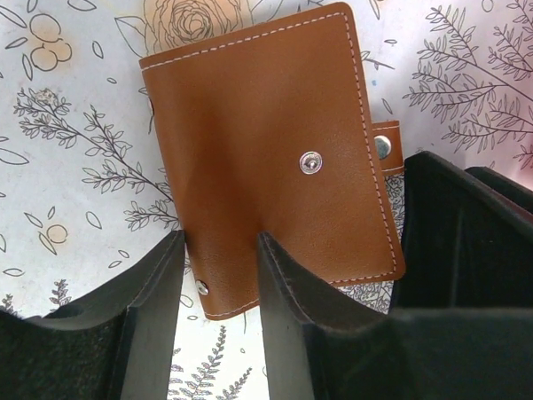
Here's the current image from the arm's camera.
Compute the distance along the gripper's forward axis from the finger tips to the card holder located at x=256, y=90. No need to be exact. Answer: Around 3 centimetres forward.
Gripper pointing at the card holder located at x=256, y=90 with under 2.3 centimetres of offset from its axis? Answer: no
